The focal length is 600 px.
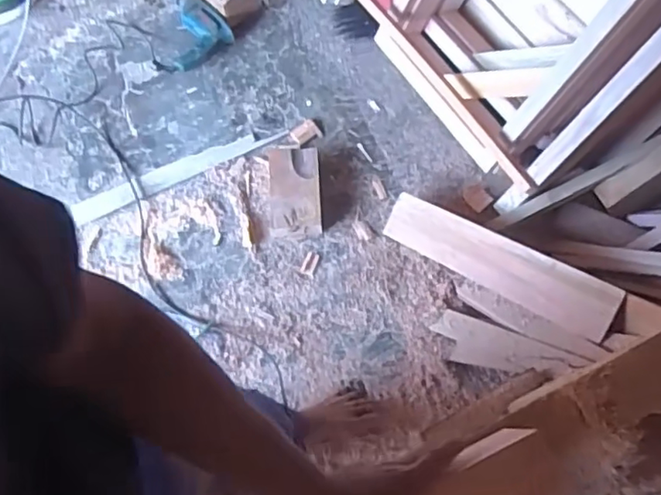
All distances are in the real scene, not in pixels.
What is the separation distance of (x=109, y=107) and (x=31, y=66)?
11.19 inches

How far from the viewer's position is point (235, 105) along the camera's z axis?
158.2cm

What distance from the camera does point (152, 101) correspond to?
5.219ft

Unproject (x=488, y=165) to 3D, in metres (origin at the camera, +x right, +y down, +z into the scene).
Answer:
(0.385, -0.199, 1.464)

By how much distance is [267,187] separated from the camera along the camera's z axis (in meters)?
1.488

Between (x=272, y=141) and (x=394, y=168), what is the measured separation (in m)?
0.319

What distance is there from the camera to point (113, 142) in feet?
5.066

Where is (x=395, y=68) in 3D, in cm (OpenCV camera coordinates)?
(17.3, -47.5, 159.0)

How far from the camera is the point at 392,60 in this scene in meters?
1.593

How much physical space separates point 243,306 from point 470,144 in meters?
0.684

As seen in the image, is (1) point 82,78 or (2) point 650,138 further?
(1) point 82,78

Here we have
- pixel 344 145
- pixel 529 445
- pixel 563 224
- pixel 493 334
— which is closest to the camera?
pixel 529 445

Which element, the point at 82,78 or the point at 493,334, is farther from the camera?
the point at 82,78

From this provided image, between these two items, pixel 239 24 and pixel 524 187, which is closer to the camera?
pixel 524 187

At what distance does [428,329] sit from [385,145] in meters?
0.491

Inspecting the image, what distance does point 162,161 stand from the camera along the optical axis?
1.528 metres

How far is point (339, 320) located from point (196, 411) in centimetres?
95.5

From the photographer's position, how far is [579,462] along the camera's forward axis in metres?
0.633

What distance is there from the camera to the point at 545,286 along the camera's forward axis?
1177 mm

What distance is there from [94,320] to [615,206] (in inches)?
50.89

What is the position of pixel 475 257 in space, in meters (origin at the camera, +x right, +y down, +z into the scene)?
(0.309, 0.021, 1.275)

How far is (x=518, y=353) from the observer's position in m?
1.153

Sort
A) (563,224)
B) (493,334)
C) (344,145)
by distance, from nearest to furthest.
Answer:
(493,334)
(563,224)
(344,145)
